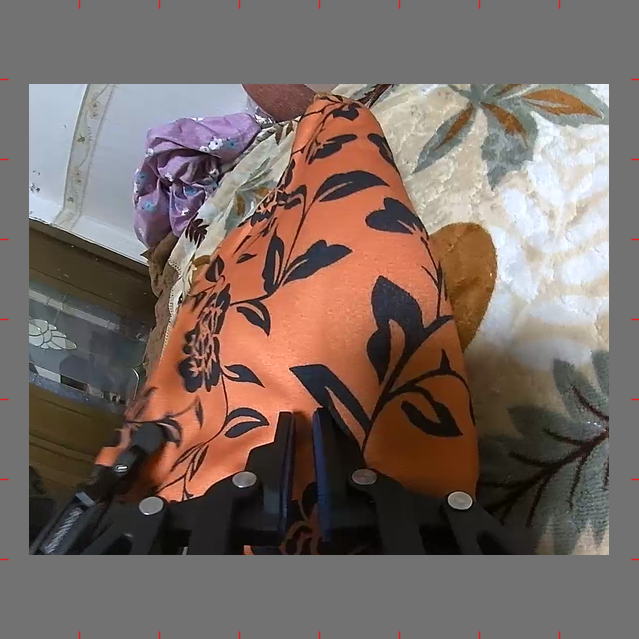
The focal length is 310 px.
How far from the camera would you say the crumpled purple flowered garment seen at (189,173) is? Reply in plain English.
Looking through the camera, the crumpled purple flowered garment seen at (189,173) is about 50.2 centimeters away.
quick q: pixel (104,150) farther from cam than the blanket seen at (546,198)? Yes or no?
yes
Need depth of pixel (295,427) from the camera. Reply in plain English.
Looking through the camera, pixel (295,427) is about 10.2 centimeters away.
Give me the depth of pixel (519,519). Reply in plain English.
Looking through the camera, pixel (519,519) is about 7.0 centimeters away.
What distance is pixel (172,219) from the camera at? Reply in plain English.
Pixel (172,219) lies at roughly 57.7 centimeters from the camera.
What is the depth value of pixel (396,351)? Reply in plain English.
The picture puts pixel (396,351) at a depth of 10.0 centimeters.
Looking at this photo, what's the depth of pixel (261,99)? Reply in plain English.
The distance from the camera to pixel (261,99) comes out to 44.8 centimeters.
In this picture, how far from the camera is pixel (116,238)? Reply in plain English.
The depth of pixel (116,238) is 101.0 centimeters.
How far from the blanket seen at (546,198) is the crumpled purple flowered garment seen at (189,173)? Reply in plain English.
Straight-line distance, the crumpled purple flowered garment seen at (189,173) to the blanket seen at (546,198): 57.4 centimeters.
